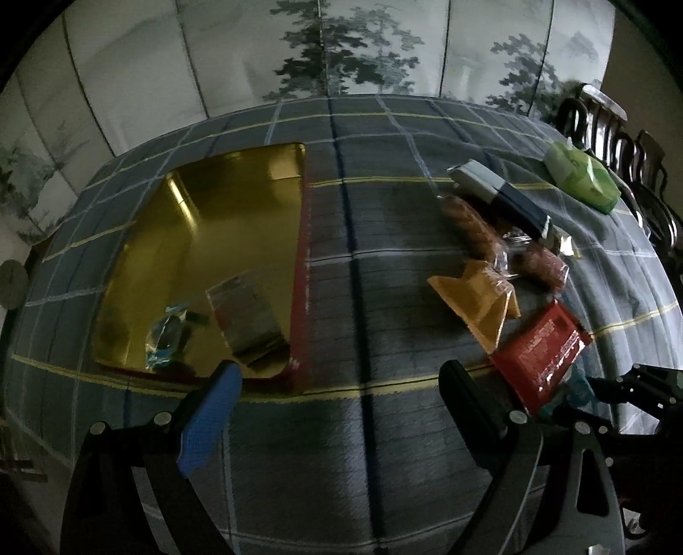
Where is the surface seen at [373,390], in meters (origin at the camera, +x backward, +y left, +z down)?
(-0.168, -0.022, 0.068)

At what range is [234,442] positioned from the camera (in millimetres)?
152

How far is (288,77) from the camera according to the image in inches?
28.88

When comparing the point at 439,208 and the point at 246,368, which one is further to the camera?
the point at 439,208

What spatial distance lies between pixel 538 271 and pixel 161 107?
4.235 ft

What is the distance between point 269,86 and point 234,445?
43.22 inches

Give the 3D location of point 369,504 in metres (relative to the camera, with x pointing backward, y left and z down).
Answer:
(-0.126, -0.019, 0.138)

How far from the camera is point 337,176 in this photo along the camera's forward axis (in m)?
0.291

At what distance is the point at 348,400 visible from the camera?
0.166 m

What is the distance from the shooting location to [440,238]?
235 millimetres

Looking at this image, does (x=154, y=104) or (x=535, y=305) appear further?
(x=154, y=104)

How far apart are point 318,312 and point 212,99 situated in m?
1.097

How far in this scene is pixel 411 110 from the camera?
41.2 centimetres

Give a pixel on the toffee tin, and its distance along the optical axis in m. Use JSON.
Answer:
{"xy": [205, 239], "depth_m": 0.250}

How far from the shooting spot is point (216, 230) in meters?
0.256

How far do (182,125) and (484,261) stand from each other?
4.003 ft

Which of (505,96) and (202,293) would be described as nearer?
(202,293)

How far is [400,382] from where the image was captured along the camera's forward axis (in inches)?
6.68
